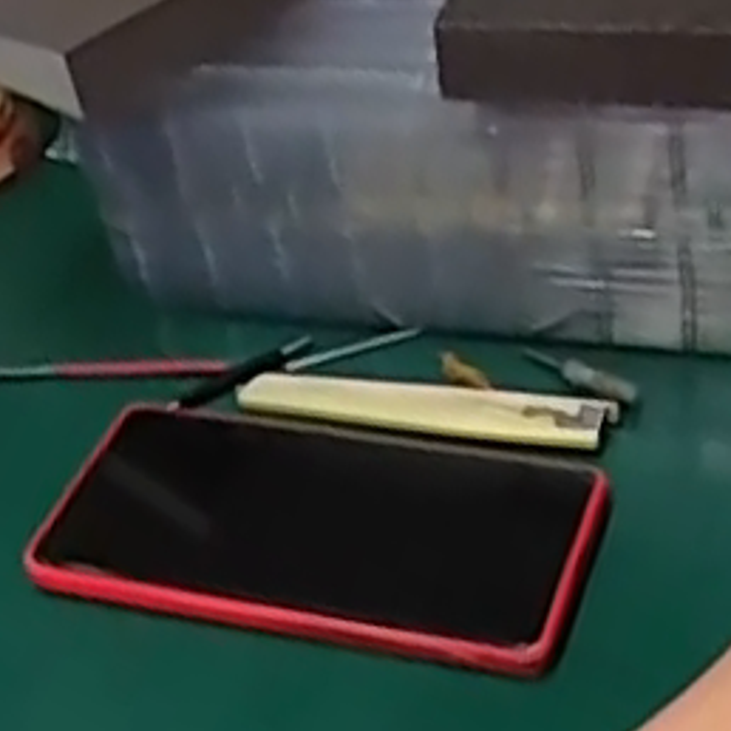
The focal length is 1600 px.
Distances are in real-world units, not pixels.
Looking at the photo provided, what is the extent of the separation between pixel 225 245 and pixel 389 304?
60mm

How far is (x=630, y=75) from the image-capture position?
46.1 cm

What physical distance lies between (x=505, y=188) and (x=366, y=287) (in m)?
0.07

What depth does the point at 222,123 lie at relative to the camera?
1.740 ft

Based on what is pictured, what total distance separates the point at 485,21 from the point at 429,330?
5.14 inches

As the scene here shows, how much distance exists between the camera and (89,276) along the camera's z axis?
26.33 inches

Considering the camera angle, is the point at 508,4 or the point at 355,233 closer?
the point at 508,4

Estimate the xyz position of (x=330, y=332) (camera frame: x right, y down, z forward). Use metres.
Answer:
(-0.012, -0.012, 0.573)

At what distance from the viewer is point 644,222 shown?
0.50 meters

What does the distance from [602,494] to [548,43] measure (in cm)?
13.1

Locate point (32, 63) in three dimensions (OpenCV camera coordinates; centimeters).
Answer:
(-10.4, -9.4, 51.0)

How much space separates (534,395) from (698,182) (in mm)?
86

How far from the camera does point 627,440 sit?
1.703ft

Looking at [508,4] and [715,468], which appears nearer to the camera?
[508,4]

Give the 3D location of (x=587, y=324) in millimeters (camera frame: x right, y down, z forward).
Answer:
(75, -14, 535)

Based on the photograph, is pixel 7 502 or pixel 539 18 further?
pixel 7 502

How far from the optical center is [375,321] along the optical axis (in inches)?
22.31

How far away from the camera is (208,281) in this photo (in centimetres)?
57.1

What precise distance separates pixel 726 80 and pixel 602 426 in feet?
0.37

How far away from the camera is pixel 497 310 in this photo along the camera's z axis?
0.55 metres

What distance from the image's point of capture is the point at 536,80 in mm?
474
